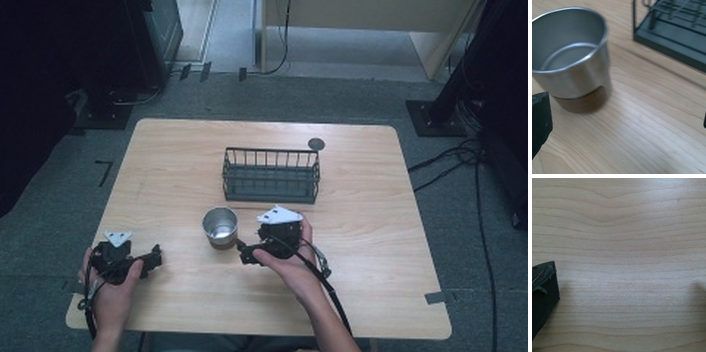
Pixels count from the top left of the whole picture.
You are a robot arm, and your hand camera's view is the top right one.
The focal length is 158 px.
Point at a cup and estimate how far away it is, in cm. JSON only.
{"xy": [564, 54], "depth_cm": 16.7}
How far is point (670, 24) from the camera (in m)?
0.21
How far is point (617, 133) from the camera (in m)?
0.16
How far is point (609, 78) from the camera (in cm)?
16.3
